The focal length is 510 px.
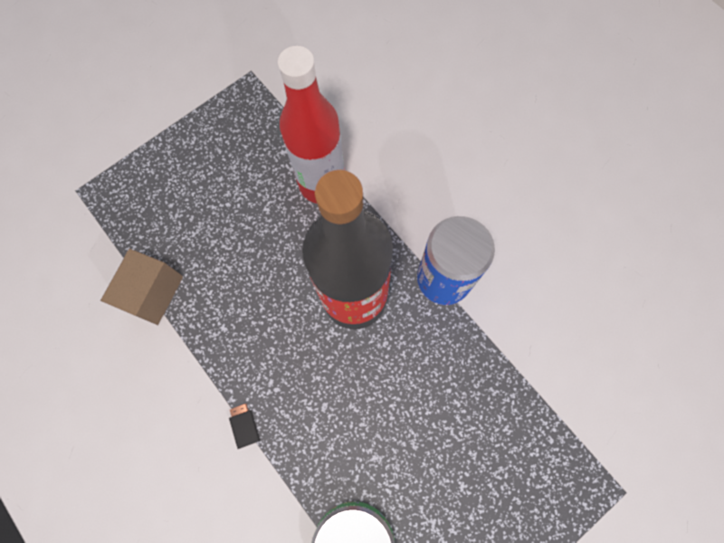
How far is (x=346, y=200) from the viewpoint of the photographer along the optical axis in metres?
0.319

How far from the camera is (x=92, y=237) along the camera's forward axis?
0.639 m

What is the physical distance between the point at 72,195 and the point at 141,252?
125 mm

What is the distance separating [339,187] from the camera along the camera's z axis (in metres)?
0.321

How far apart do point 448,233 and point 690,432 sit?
354 mm

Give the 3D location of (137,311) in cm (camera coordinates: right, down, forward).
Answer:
(-23.9, 4.3, 54.8)

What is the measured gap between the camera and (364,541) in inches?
20.00

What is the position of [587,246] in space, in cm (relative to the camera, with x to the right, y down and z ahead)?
(27.3, -3.0, 62.4)

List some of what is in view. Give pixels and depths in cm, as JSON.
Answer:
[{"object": "plug", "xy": [243, 426], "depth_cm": 56.5}, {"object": "box", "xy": [142, 287], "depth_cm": 55.5}, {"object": "bottle", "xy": [308, 122], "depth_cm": 48.5}]

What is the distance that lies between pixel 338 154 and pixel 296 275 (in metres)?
0.156

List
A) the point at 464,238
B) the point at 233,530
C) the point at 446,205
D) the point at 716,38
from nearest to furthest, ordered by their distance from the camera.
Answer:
the point at 464,238
the point at 233,530
the point at 446,205
the point at 716,38

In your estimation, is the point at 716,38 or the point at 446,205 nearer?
the point at 446,205

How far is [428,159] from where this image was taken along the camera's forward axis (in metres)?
0.659

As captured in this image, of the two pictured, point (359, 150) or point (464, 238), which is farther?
point (359, 150)

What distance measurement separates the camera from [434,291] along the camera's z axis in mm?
561

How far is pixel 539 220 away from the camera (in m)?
0.634

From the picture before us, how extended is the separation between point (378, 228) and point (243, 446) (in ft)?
0.999

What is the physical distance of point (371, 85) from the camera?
2.264 ft
